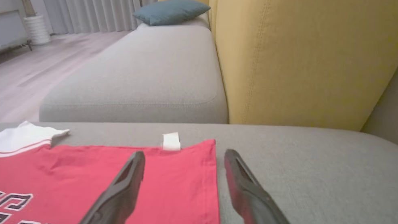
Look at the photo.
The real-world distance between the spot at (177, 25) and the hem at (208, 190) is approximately one hundred thirty-nine centimetres.
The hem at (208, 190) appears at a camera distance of twenty-two centimetres.
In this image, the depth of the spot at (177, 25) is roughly one hundred forty-three centimetres.
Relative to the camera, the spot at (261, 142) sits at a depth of thirty-three centimetres.
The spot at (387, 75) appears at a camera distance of forty-two centimetres.
